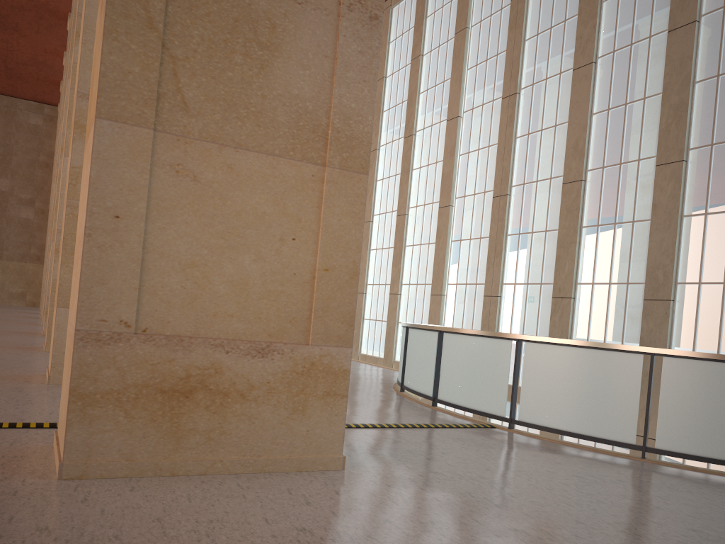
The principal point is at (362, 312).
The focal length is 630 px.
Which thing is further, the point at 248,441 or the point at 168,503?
the point at 248,441

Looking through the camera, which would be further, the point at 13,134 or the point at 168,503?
the point at 13,134

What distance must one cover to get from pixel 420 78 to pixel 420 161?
3.78 metres

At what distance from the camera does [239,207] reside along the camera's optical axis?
680 cm

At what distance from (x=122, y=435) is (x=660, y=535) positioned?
5379mm

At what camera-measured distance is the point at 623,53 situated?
1774 cm

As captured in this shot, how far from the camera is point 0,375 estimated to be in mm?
12515

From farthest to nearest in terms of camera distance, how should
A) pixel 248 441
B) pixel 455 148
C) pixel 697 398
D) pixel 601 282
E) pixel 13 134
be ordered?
1. pixel 13 134
2. pixel 455 148
3. pixel 601 282
4. pixel 697 398
5. pixel 248 441

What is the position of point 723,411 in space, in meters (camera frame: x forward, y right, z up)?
(9.33, 5.38, -1.47)

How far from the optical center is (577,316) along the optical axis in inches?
726

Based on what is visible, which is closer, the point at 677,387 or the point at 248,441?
the point at 248,441

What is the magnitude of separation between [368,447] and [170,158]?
4720 millimetres

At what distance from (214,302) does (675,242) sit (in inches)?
514

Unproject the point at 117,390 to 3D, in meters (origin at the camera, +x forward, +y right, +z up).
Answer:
(6.27, -2.45, -0.78)

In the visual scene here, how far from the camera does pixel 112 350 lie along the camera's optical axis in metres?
6.23

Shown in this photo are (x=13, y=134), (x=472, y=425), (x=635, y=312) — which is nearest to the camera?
(x=472, y=425)

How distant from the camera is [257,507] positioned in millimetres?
5761

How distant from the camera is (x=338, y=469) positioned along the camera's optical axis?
24.3 feet

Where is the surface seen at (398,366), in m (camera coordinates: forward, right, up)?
(26.97, 1.54, -2.30)

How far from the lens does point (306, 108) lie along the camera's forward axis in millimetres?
7109

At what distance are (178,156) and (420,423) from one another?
267 inches

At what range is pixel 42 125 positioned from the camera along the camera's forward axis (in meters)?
53.4

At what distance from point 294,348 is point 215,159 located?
223 cm
